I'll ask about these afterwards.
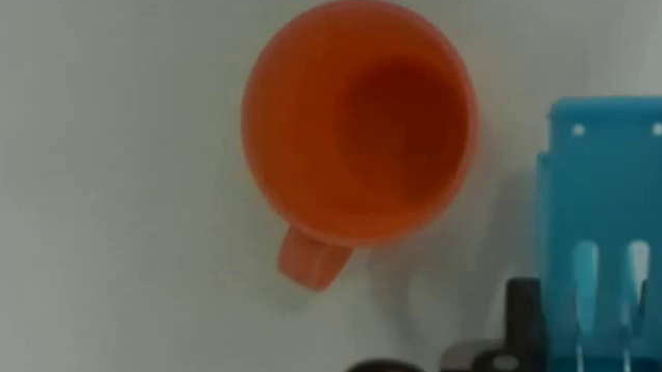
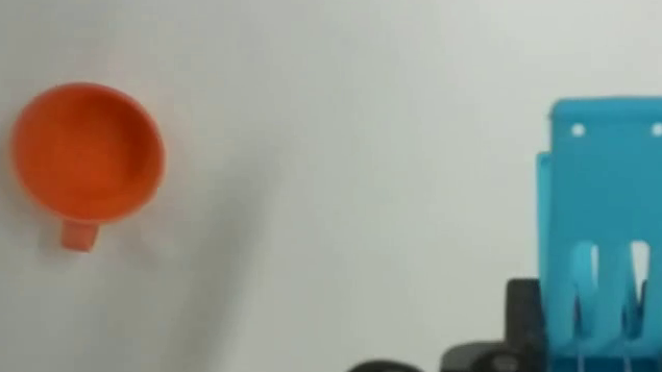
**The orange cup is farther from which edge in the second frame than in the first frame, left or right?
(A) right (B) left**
(A) right

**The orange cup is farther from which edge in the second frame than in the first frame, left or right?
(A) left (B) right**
(B) right

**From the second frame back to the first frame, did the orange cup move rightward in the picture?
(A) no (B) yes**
(B) yes

